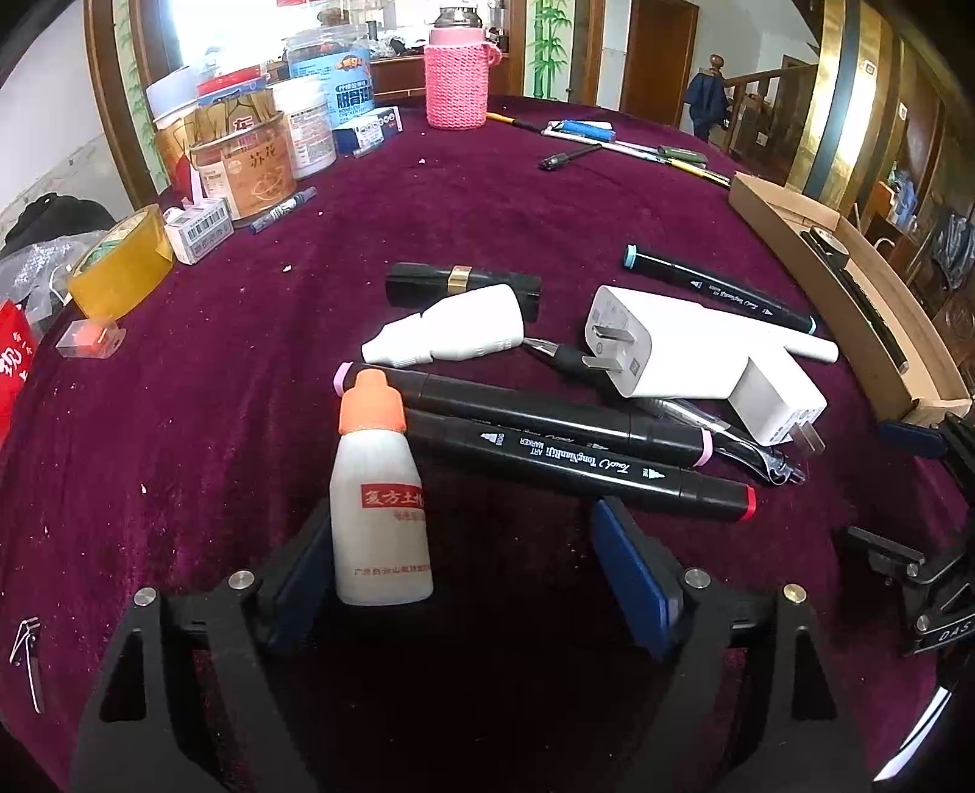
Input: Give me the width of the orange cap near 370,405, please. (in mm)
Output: 19 mm
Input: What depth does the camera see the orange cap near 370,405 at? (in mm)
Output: 110 mm
